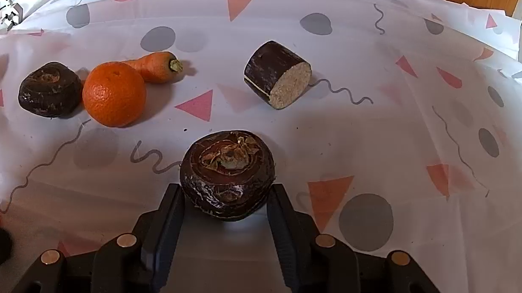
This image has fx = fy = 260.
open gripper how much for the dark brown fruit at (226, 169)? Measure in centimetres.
4.0 centimetres.
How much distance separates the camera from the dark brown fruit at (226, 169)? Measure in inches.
4.3 inches.
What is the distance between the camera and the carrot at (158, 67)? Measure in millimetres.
164 millimetres.
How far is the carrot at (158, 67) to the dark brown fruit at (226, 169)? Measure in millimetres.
89 millimetres.
